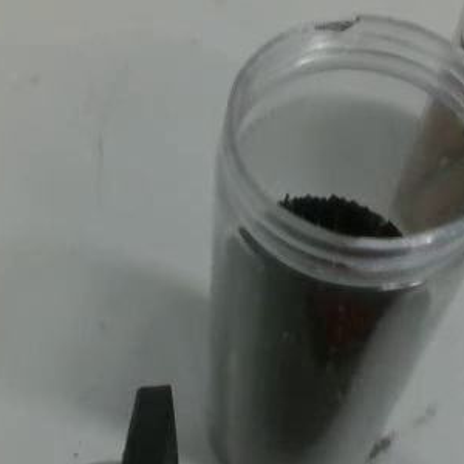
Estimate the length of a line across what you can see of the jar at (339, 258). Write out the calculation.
Physical span ≈ 5.8 cm
Edge pixels: (216, 235), (459, 281)
Span in the image = √((459 − 216)² + (281 − 235)²) = 247 px
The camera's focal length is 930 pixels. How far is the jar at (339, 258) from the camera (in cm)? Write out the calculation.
Depth = focal length × physical span / span in the image = 930 × 5.8 / 247 = 21.8 cm
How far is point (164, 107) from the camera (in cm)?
42.1
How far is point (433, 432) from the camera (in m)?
0.35
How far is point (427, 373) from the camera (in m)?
0.36
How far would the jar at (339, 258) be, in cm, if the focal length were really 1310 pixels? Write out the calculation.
Depth = focal length × physical span / span in the image = 1310 × 5.8 / 247 = 30.8 cm
